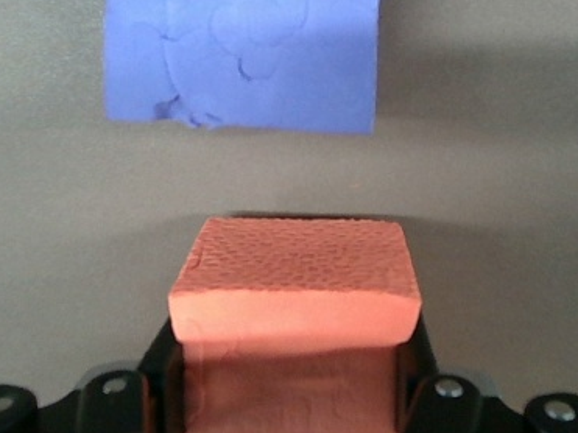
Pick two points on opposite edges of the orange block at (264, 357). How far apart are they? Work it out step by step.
True span: about 4.7 cm
Edge pixels: (185, 357), (394, 358)
Span in the image = sqrt((394 - 185)^2 + (358 - 357)^2) = 209 px
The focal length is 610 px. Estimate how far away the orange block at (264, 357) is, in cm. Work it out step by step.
Distance from the camera = focal length * true span / span in the image = 610 * 4.7 / 209 = 13.7 cm
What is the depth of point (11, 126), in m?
0.198
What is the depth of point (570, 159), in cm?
19.6
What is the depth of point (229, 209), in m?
0.200
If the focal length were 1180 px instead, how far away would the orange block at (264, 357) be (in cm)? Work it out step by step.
Distance from the camera = focal length * true span / span in the image = 1180 * 4.7 / 209 = 26.5 cm
